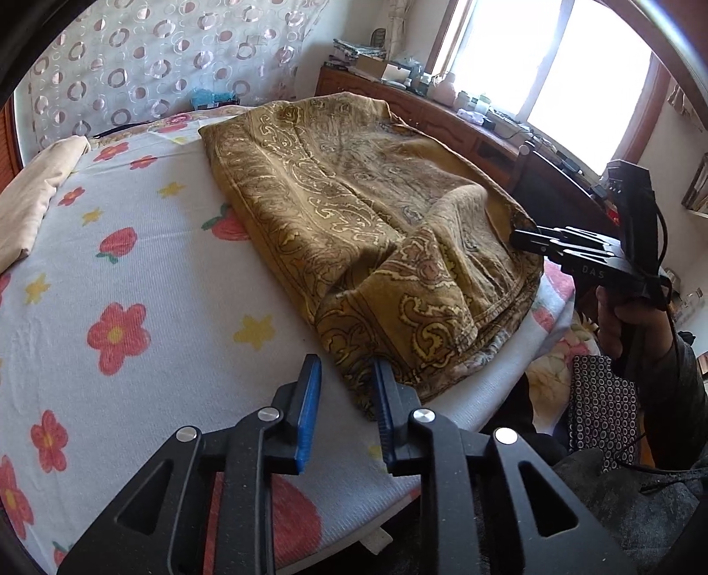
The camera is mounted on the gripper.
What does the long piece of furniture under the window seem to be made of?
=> It seems to be made of reddish-brown wood.
For this image, determine the depth of the spot at pixel (319, 128). Report lengths in centimetres.
=> 26.9 cm.
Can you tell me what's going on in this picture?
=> A black gripper points toward a patterned golden-brown cloth lying on a bed, while a hand at the right holds another black gripper device near a bright window.
Depth of the flowered bed at pixel (133, 274) from the viewer? Report lengths in centimetres.
=> 12.8 cm.
Give the depth of the spot at pixel (263, 100) relative to the camera. Report lengths in centimetres.
=> 157.8 cm.
What's the distance from my viewpoint to the spot at pixel (325, 368)? Report lengths in centimetres.
=> 12.8 cm.
